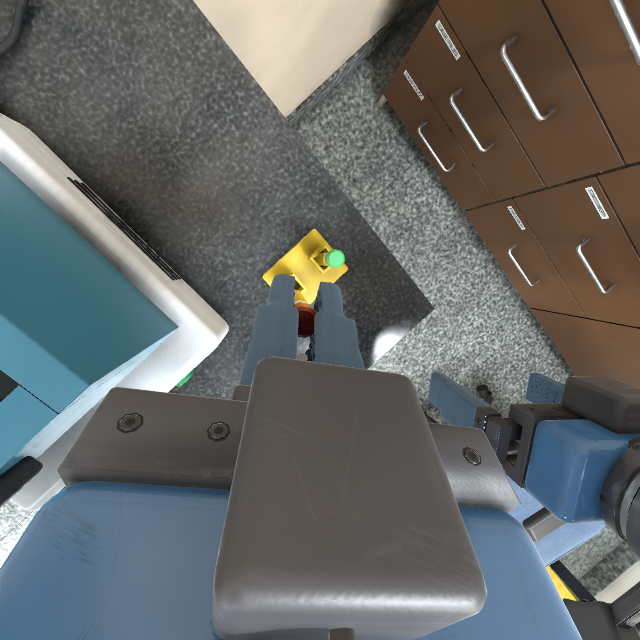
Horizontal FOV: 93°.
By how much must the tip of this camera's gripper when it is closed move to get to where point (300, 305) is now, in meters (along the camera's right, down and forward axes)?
(0.000, 0.003, -0.019)

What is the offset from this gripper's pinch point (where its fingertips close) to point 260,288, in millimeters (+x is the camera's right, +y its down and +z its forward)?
(-58, -26, 181)

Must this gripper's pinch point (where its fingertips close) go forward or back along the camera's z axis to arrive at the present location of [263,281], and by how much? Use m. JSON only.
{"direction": "forward", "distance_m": 0.180}

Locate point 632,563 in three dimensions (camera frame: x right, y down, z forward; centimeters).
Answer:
(171.2, 133.4, 164.0)

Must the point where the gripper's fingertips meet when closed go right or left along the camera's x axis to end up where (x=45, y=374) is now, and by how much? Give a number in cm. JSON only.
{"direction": "left", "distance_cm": 11.2}

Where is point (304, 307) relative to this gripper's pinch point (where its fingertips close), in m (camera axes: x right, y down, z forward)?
(0.002, 0.004, -0.022)

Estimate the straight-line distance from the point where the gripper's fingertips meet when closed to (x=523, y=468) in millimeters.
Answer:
174

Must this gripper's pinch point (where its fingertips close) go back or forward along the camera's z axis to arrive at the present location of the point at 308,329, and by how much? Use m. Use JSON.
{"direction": "back", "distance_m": 0.021}

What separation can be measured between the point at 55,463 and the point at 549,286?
51.77 inches

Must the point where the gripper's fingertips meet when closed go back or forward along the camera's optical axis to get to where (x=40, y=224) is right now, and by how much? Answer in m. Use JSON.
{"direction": "forward", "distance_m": 0.041}

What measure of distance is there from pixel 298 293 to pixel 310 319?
2.80 inches

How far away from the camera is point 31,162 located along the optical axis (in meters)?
0.224

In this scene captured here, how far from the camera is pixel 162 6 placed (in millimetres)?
278

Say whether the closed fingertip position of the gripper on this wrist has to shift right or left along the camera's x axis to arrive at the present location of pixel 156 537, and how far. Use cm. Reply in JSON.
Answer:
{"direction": "left", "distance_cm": 1.7}

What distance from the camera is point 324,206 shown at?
33.1cm

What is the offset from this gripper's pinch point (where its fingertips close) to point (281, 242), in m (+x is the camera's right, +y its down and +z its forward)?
(-0.034, -0.076, 0.174)

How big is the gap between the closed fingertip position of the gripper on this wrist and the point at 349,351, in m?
0.055

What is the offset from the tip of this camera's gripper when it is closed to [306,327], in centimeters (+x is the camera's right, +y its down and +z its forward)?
(0.3, 1.3, -2.1)

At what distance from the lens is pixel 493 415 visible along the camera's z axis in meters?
0.201

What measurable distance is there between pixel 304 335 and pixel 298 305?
0.015m
